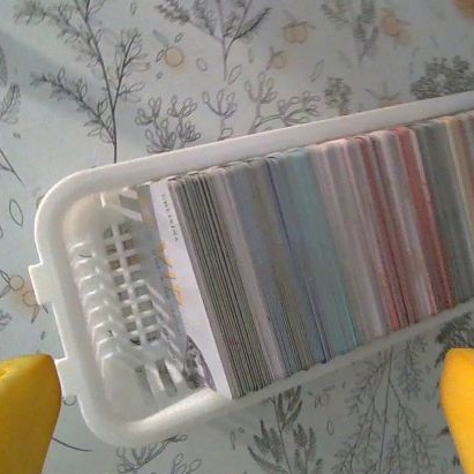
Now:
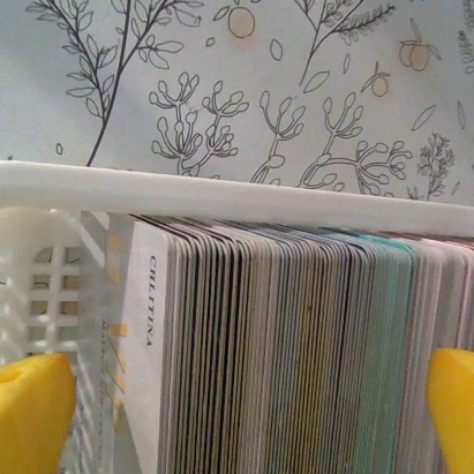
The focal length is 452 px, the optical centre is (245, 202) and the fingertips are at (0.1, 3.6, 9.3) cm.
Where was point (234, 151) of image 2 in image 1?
[198, 135]
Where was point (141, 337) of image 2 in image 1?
[172, 240]
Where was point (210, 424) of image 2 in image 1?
[222, 270]
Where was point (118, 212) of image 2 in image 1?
[139, 186]
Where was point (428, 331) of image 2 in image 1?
[332, 191]
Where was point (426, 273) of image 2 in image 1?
[316, 159]
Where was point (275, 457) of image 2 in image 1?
[264, 280]
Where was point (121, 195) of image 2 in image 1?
[135, 174]
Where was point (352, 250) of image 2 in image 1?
[267, 160]
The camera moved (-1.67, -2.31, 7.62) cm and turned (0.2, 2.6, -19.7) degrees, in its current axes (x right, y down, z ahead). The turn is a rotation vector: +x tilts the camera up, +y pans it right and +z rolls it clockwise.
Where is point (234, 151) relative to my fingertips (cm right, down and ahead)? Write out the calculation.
Same point in image 1: (198, 135)
Lens distortion: small
Without the rotation = (198, 135) rotated by (-0.2, -2.6, 19.7) degrees = (203, 121)
Shift in x = 203 - 234 = -31 px
Pixels from centre = 203 - 245 = -42 px
Depth = (focal length * move right - pixels from centre * move ahead) / shift = (452 * (-1.67) - (-42) * 7.62) / (-31) = (-754.84 - (-320.04)) / (-31) = -434.8 / (-31) = 14.0 cm
Right of the camera = (x - centre x) * depth / focal length = (234 - 245) * 14.0 / 452 = -0.3 cm
Down from the camera = (y - centre y) * depth / focal length = (151 - 202) * 14.0 / 452 = -1.6 cm
From the fingertips = (right, down, depth) - fingertips = (-0.3, -1.6, 14.0) - (0.1, 3.6, 9.3) = (-0.4, -5.2, 4.7) cm
If I closed now, would that point be between the fingertips? no
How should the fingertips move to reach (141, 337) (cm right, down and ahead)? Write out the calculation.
Same point in image 1: (172, 240)
Lens distortion: small
Without the rotation = (172, 240) rotated by (-0.2, -2.6, 19.7) degrees = (142, 211)
Shift in y = 211 - 337 = -126 px
Pixels from centre = 211 - 202 = 9 px
Depth = (focal length * move down - pixels from centre * move ahead) / shift = (452 * (-2.31) - 9 * 7.62) / (-126) = (-1044.12 - 68.58) / (-126) = -1112.7 / (-126) = 8.8 cm
Right of the camera = (x - centre x) * depth / focal length = (141 - 245) * 8.8 / 452 = -2.0 cm
Down from the camera = (y - centre y) * depth / focal length = (337 - 202) * 8.8 / 452 = 2.6 cm
From the fingertips = (right, down, depth) - fingertips = (-2.0, 2.6, 8.8) - (0.1, 3.6, 9.3) = (-2.1, -1.0, -0.5) cm
If I closed now, would that point be between the fingertips? maybe
